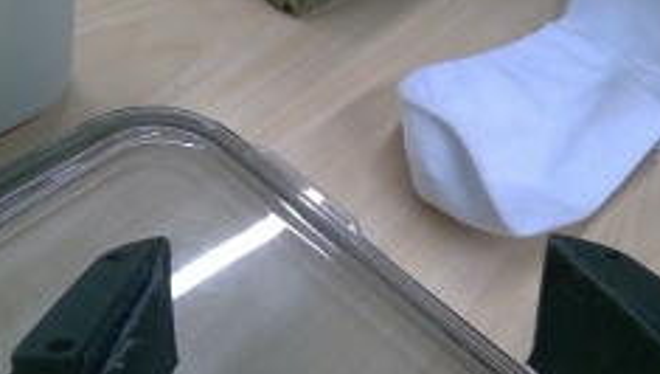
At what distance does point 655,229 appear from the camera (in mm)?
231

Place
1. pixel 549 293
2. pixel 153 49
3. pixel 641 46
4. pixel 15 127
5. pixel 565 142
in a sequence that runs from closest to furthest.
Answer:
pixel 549 293, pixel 15 127, pixel 153 49, pixel 565 142, pixel 641 46

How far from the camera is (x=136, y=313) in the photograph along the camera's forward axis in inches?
3.16

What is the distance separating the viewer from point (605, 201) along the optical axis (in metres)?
0.223

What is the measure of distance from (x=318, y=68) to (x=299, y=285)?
9.7 centimetres

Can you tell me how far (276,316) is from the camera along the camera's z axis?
159 millimetres

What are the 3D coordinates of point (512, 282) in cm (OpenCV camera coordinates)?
(5.7, 3.0, 19.4)

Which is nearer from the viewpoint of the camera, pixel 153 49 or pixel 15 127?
pixel 15 127

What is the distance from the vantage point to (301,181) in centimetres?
19.0

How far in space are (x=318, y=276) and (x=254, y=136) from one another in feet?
0.184

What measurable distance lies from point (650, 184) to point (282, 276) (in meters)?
0.163

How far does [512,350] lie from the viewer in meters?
0.177

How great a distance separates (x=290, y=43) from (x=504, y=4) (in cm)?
12.3

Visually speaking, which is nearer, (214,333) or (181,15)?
(214,333)

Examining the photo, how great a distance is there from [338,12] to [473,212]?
0.119m

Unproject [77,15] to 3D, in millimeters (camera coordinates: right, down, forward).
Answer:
(-89, -60, 214)

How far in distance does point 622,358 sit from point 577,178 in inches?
6.61

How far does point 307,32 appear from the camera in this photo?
24.5cm

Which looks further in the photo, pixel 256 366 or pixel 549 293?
pixel 256 366

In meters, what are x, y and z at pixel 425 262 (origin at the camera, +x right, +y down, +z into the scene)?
(0.029, 0.024, 0.188)

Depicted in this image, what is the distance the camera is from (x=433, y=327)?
0.172 m

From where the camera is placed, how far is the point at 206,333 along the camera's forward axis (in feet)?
0.494

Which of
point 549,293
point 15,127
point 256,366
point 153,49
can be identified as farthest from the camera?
point 153,49
